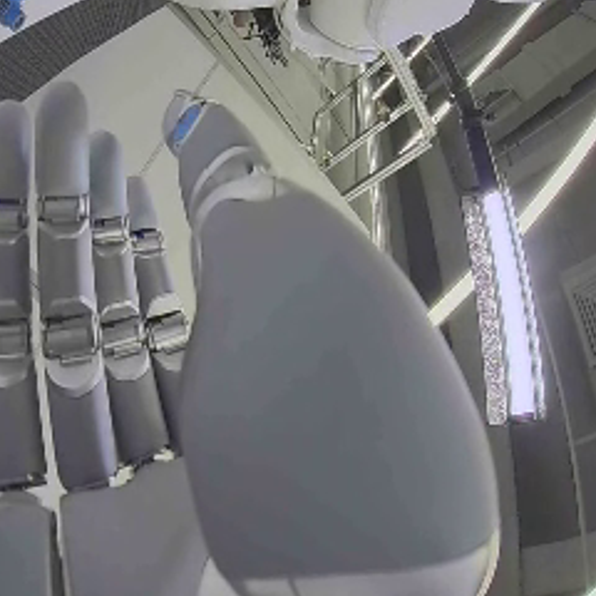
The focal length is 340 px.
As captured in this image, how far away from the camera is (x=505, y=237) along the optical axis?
2.006 ft

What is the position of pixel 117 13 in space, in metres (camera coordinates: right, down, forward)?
(-0.277, -0.367, 0.404)

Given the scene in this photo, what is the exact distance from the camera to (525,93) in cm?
294.7

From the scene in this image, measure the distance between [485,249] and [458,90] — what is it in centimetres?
29.5

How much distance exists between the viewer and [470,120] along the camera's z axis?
0.68 metres

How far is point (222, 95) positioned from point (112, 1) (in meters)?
0.92

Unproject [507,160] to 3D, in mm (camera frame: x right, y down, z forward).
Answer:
(2215, -1058, 3060)

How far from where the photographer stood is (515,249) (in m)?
0.60

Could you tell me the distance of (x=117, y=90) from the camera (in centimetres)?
98.6

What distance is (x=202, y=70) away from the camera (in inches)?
47.35

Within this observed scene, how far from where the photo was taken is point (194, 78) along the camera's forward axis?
46.56 inches

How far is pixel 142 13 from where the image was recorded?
50.6cm

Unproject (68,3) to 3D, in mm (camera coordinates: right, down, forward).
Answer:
(-245, -261, 252)

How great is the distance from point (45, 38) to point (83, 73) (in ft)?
2.83

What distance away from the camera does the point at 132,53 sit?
1.01m
